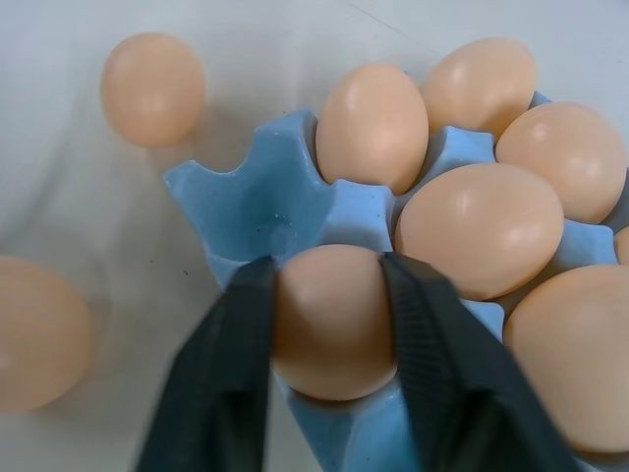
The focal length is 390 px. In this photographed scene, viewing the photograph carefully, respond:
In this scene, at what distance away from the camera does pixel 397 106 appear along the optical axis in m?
0.126

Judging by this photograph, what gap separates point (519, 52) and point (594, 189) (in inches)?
2.29

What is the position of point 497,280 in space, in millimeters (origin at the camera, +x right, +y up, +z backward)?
(51, -12, -103)

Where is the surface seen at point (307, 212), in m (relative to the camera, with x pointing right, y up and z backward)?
(0.000, 0.008, -0.137)

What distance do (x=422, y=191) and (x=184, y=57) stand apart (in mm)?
113

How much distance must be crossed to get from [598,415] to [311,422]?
0.212 feet

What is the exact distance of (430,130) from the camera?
0.145 m

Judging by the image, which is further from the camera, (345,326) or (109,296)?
(109,296)

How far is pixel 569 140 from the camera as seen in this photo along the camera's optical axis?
0.389 ft

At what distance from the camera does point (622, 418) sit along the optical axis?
0.277ft

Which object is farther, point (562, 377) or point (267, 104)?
point (267, 104)

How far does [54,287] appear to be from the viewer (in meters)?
0.111

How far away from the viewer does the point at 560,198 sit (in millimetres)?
118

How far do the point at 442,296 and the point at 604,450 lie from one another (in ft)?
0.197

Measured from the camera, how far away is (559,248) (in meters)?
0.108

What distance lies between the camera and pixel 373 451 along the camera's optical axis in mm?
90

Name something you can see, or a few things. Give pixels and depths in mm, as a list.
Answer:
- blue egg carton [260, 206]: 147 mm
